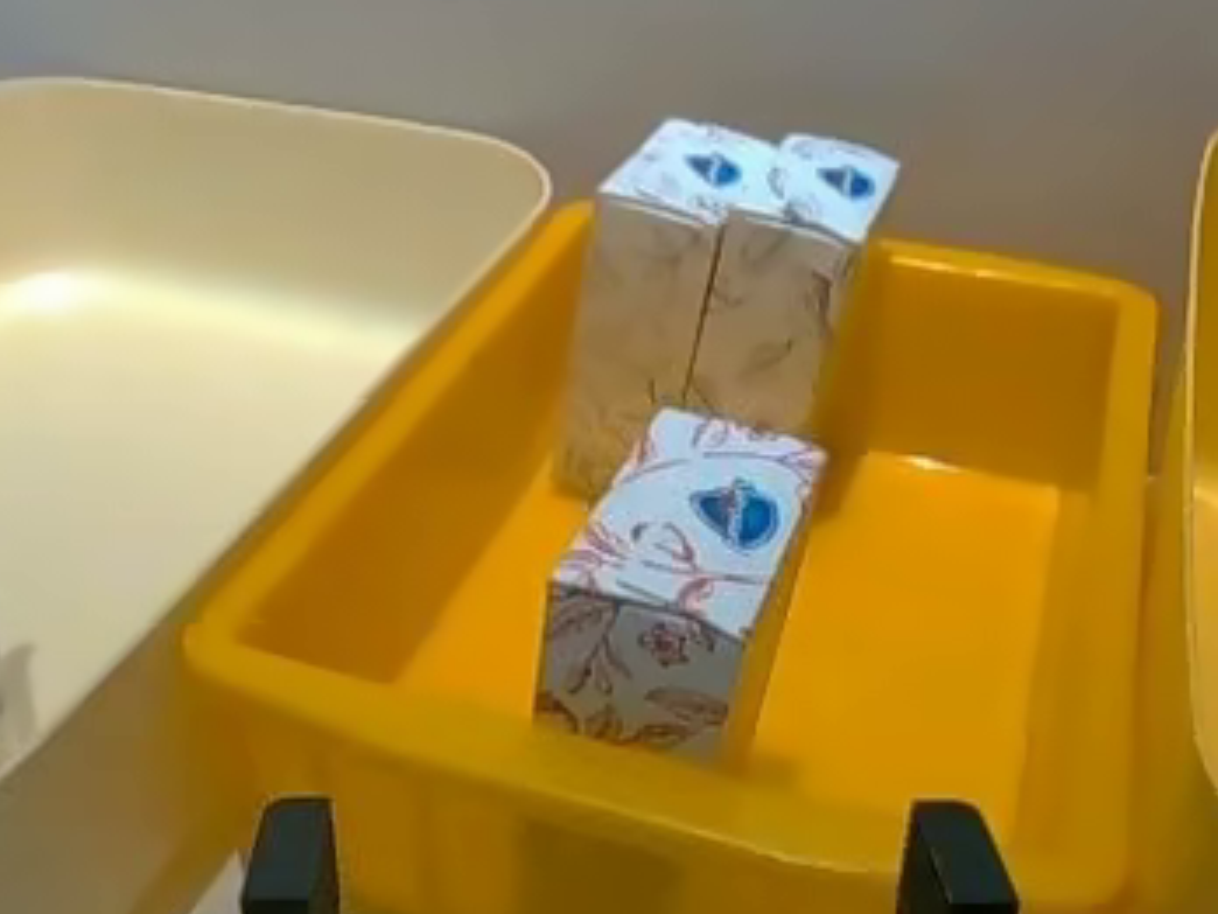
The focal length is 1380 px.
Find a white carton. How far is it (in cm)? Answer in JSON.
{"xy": [666, 593], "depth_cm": 23.0}
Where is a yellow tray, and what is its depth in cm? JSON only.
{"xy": [964, 618], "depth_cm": 38.5}
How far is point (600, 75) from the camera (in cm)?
44.1
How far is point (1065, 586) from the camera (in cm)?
37.4
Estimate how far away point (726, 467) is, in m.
0.259
